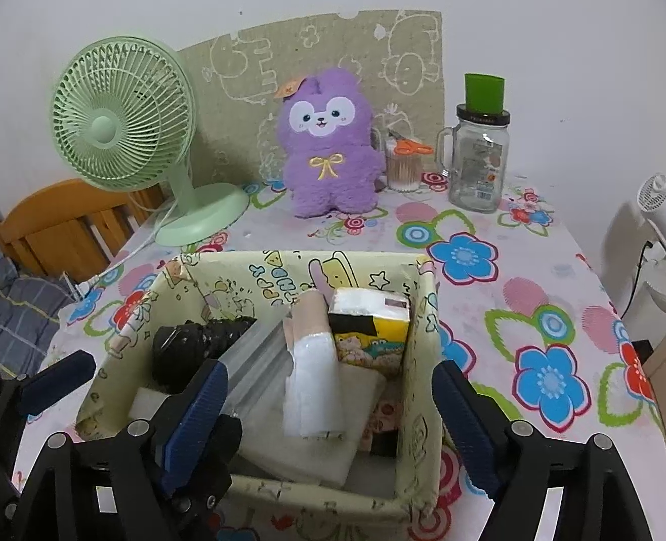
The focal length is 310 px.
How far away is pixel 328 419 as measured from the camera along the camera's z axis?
157 mm

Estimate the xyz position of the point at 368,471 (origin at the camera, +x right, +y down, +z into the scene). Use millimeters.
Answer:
(23, 128, 169)

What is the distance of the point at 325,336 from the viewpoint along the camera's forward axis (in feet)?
0.62

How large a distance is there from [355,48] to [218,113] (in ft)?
0.84

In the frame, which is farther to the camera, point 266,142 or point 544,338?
point 266,142

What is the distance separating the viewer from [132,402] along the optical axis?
0.540 feet

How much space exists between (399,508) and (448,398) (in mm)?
48

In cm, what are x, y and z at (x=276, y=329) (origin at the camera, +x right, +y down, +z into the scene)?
(-3.8, 4.0, 20.4)

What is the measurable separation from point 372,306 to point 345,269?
0.110ft

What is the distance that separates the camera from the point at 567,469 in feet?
0.17

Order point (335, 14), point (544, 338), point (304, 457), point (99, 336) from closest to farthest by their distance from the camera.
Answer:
1. point (304, 457)
2. point (544, 338)
3. point (99, 336)
4. point (335, 14)

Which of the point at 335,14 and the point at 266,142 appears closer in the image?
the point at 335,14

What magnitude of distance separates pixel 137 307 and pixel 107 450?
0.15 m

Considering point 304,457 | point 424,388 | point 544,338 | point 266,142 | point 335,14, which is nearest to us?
point 424,388

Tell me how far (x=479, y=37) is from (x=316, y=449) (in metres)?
0.56

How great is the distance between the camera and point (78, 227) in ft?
2.06

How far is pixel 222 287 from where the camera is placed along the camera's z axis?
0.24m

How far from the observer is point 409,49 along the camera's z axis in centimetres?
38.0

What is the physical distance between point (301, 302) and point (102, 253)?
2.663ft

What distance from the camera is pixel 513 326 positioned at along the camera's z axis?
25.3 cm

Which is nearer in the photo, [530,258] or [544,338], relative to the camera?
[544,338]

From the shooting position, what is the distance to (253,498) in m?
0.10

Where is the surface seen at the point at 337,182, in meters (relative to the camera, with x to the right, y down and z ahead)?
(0.006, -0.116, 0.400)
